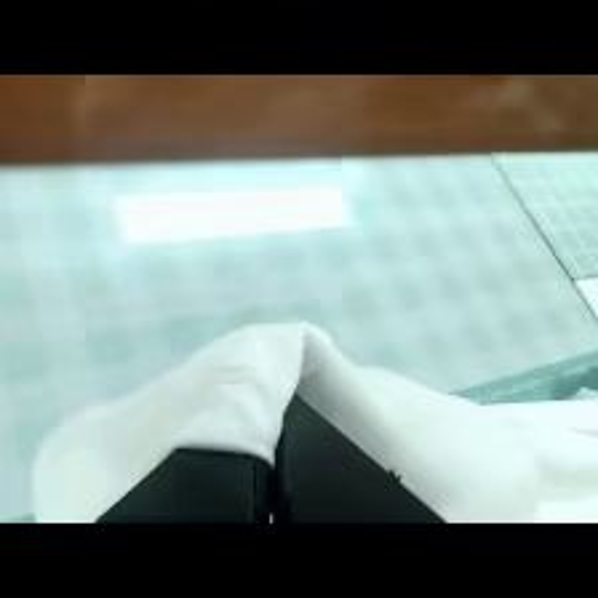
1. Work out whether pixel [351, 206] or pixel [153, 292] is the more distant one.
Pixel [351, 206]
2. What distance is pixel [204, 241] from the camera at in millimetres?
721 millimeters
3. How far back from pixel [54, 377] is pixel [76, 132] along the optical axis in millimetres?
136 millimeters
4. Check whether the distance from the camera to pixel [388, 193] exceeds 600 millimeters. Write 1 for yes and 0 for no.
1
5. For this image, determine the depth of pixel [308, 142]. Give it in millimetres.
836 millimeters
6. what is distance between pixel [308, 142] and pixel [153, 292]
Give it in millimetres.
314 millimeters
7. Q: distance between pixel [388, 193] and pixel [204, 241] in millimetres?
270 millimeters
